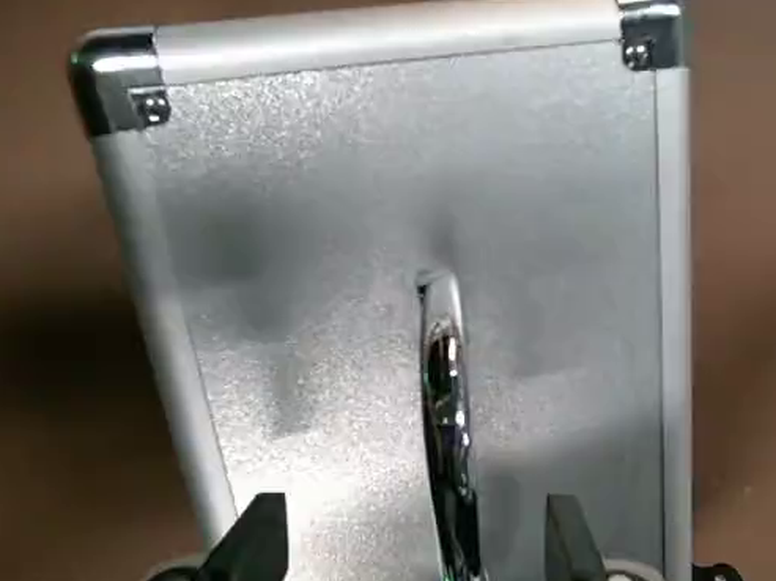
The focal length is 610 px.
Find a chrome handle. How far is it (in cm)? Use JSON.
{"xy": [443, 340], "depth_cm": 15.1}
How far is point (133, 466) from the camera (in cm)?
32.5
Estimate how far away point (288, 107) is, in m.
0.15
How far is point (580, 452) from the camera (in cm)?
18.9
